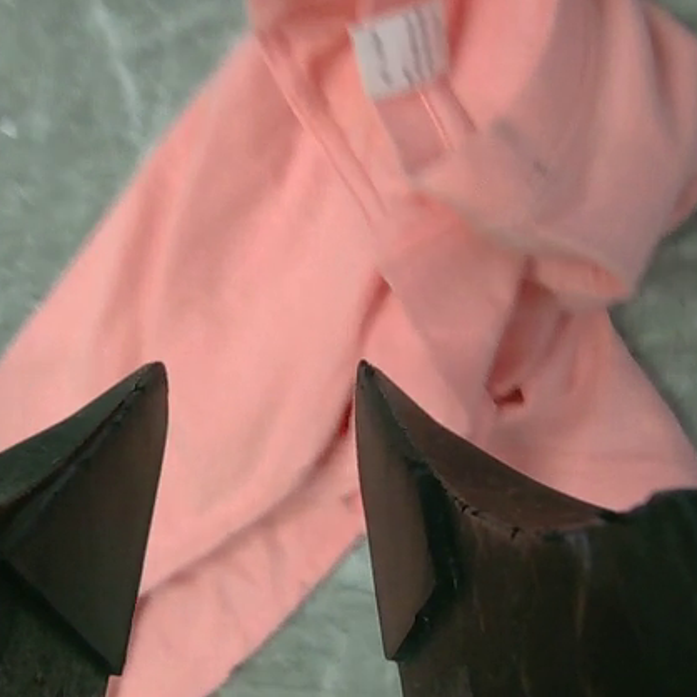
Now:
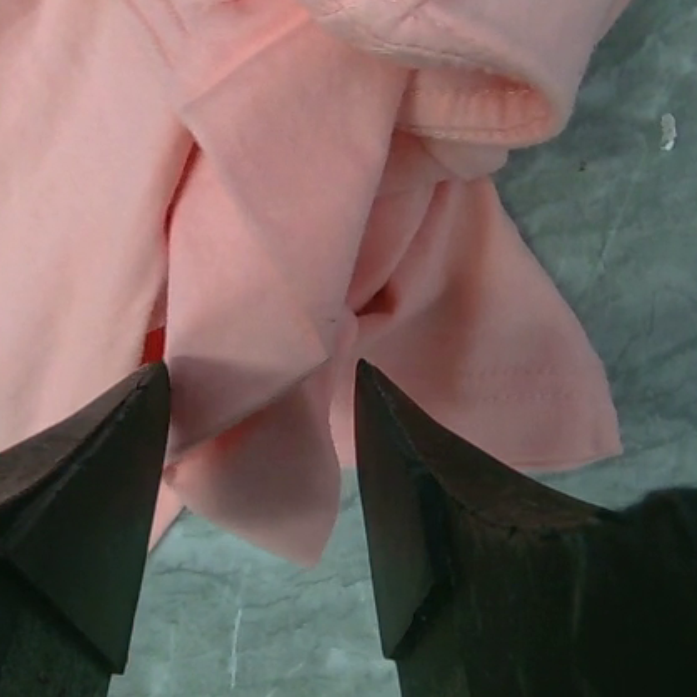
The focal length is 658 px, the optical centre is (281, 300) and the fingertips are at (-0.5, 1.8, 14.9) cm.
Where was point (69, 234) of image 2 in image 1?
[297, 333]
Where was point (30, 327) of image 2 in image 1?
[264, 394]
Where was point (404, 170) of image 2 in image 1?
[534, 306]
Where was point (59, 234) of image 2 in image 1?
[290, 333]
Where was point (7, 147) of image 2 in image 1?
[260, 272]
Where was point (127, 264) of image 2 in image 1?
[334, 357]
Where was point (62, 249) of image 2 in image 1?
[291, 343]
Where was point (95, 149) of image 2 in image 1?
[320, 279]
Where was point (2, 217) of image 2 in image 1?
[252, 317]
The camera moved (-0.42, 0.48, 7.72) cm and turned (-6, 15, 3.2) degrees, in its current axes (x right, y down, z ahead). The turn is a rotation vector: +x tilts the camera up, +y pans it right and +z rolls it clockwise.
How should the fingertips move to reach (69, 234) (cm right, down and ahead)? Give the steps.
Same point in image 1: (297, 333)
Lens distortion: small
With the camera's turn undone = (297, 333) rotated by (6, -15, -3.2) degrees = (122, 268)
Shift in x = 122 - 69 = 53 px
Pixels from centre = 122 - 281 = -159 px
Depth = (focal length × move right - pixels from centre × move ahead) / shift = (658 × (-0.42) - (-159) × 7.72) / 53 = (-276.36 - (-1227.48)) / 53 = 951.12 / 53 = 17.9 cm
Right of the camera = (x - centre x) × depth / focal length = (69 - 281) × 17.9 / 658 = -5.8 cm
Down from the camera = (y - centre y) × depth / focal length = (234 - 300) × 17.9 / 658 = -1.8 cm
From the fingertips = (right, down, depth) - fingertips = (-5.8, -1.8, 17.9) - (-0.5, 1.8, 14.9) = (-5.3, -3.6, 3.0) cm
Between the fingers? no
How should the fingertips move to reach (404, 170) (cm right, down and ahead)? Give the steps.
Same point in image 1: (534, 306)
Lens distortion: small
With the camera's turn undone = (534, 306) rotated by (6, -15, -3.2) degrees = (349, 230)
Shift in y = 230 - 170 = 60 px
Pixels from centre = 230 - 300 = -70 px
Depth = (focal length × move down - pixels from centre × move ahead) / shift = (658 × 0.48 - (-70) × 7.72) / 60 = (315.84 - (-540.4)) / 60 = 856.24 / 60 = 14.3 cm
Right of the camera = (x - centre x) × depth / focal length = (404 - 281) × 14.3 / 658 = 2.7 cm
Down from the camera = (y - centre y) × depth / focal length = (170 - 300) × 14.3 / 658 = -2.8 cm
From the fingertips = (right, down, depth) - fingertips = (2.7, -2.8, 14.3) - (-0.5, 1.8, 14.9) = (3.2, -4.6, -0.6) cm
Between the fingers? no
